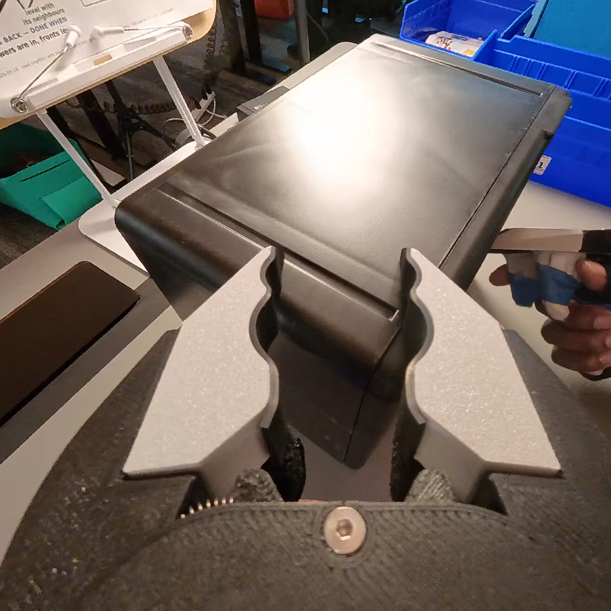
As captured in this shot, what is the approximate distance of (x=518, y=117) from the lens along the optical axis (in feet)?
0.67

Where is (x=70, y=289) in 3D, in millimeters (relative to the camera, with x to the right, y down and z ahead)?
(-255, -19, 419)

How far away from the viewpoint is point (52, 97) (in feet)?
1.11

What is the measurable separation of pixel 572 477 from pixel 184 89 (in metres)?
2.77

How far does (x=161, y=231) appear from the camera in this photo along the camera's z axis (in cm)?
16.9

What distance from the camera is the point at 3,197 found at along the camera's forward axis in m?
1.62

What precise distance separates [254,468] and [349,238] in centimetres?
10.9

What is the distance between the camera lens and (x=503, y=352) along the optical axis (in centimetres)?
8.1

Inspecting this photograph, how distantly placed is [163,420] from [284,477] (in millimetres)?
249

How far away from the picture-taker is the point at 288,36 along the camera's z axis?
2629mm

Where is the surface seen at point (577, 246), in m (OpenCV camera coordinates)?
(0.187, -0.041, 0.219)

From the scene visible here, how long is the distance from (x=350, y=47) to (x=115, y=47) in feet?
0.87

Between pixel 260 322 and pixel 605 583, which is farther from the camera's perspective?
pixel 260 322

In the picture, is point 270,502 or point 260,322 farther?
point 260,322

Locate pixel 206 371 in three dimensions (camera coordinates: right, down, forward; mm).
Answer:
(-22, 15, 85)

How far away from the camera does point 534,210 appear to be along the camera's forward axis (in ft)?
1.49

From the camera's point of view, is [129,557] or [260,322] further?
[260,322]

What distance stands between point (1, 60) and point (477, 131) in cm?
38.8

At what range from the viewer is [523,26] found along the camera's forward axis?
733 mm

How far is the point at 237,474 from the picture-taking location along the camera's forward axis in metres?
0.07

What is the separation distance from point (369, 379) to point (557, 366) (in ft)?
1.04
